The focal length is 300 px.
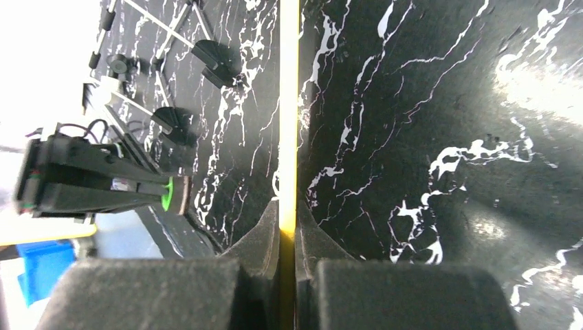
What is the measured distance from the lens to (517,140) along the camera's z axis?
194 mm

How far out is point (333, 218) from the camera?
298 millimetres

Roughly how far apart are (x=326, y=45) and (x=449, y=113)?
13.3 centimetres

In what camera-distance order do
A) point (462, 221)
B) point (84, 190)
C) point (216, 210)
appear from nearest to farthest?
point (462, 221), point (84, 190), point (216, 210)

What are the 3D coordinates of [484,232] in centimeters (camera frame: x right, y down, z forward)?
(13.7, 4.6, 21.0)

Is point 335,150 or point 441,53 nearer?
point 441,53

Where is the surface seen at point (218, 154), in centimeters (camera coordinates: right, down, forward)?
(-10.4, -1.9, 42.2)

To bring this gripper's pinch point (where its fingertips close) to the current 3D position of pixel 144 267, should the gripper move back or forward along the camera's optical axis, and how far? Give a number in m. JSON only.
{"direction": "back", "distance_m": 0.115}

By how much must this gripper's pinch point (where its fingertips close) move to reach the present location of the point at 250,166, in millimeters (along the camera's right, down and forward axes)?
(-45, -19, 229)

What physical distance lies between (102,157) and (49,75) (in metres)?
0.680

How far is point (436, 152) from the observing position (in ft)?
0.749

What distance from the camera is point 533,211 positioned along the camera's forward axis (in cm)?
19.1

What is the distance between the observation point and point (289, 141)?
9.9 cm

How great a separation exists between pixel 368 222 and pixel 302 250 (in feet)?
0.657

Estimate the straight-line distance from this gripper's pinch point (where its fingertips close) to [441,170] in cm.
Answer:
14.5

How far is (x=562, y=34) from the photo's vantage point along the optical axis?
17.6 cm

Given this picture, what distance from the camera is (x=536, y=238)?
0.191m

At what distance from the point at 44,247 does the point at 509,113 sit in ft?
3.552

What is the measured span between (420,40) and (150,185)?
276mm

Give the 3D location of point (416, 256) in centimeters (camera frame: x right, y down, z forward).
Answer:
(10.2, 7.3, 24.4)

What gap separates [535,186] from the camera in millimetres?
189

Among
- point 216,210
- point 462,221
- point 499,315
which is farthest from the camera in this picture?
point 216,210

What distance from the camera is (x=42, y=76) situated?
0.729 metres

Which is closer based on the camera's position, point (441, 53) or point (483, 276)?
point (483, 276)

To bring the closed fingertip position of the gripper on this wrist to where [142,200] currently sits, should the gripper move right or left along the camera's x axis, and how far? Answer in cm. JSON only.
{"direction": "left", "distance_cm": 13.9}

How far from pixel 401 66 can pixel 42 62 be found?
2.810 ft

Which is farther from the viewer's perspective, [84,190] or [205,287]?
[84,190]
